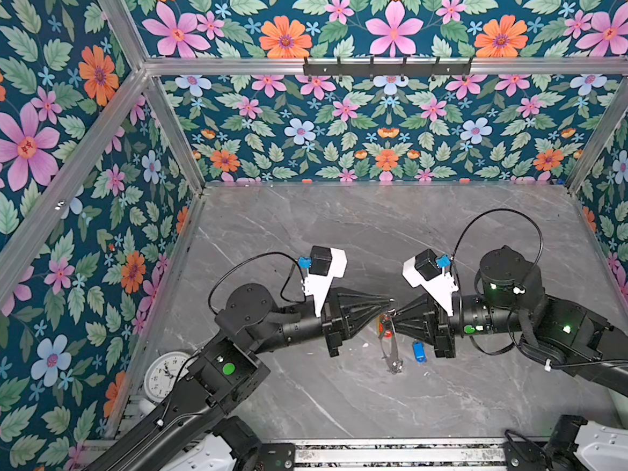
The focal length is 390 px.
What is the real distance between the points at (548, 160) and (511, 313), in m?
0.846
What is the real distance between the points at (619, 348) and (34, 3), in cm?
102.9
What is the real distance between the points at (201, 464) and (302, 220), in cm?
66.8
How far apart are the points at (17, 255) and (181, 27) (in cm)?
58.1
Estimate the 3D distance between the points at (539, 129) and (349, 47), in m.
0.588
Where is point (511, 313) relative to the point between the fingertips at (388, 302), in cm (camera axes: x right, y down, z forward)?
15.5, -0.1, -7.5
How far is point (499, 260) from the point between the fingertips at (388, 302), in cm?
17.3
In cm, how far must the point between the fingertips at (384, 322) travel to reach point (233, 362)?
22.3
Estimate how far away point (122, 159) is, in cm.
91.8
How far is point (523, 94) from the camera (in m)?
1.037
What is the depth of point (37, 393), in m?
0.683
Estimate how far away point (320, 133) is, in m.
1.126
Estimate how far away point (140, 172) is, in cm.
98.2
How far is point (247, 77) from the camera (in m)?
0.986
